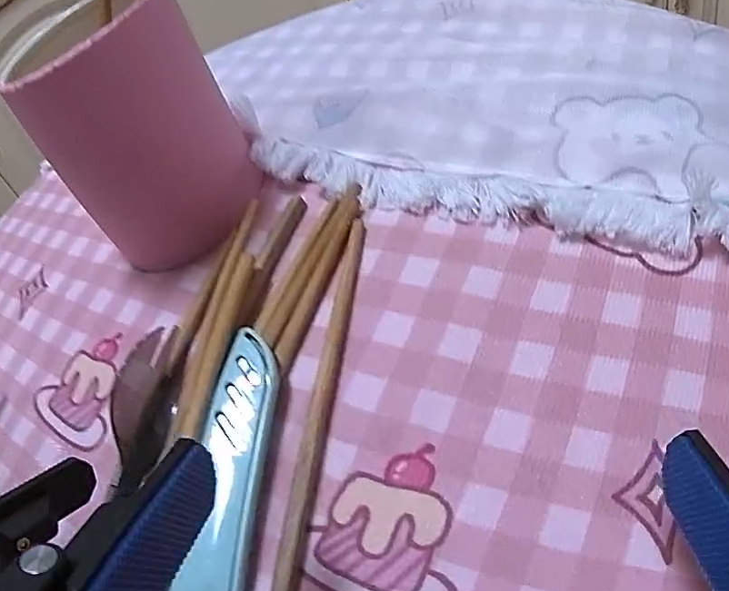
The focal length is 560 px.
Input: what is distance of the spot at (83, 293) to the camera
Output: roughly 26 centimetres
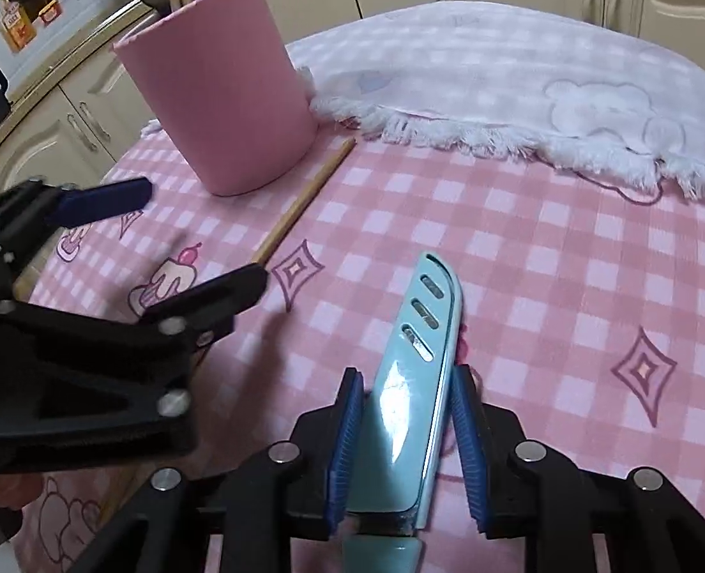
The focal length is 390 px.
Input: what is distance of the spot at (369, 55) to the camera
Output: roughly 26 centimetres
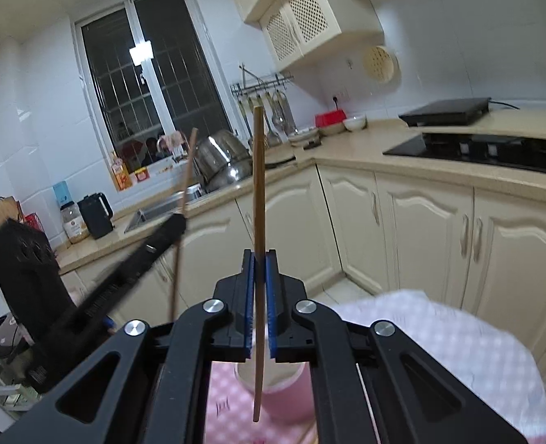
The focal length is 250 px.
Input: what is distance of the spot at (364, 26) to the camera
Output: roughly 92 centimetres
